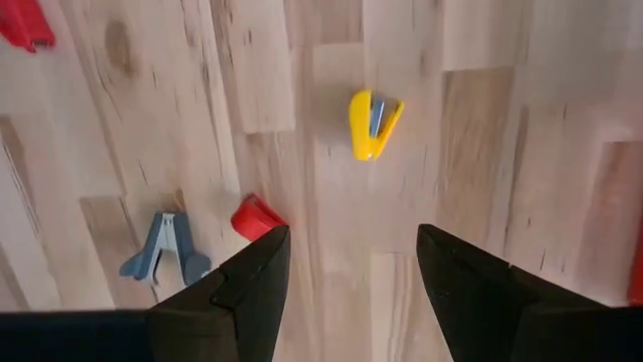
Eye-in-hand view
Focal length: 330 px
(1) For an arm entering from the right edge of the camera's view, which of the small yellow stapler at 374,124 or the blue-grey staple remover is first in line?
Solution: the small yellow stapler
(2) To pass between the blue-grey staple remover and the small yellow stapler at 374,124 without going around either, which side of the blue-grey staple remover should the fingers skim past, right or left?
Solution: right
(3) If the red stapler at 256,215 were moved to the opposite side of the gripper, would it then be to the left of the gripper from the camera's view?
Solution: no
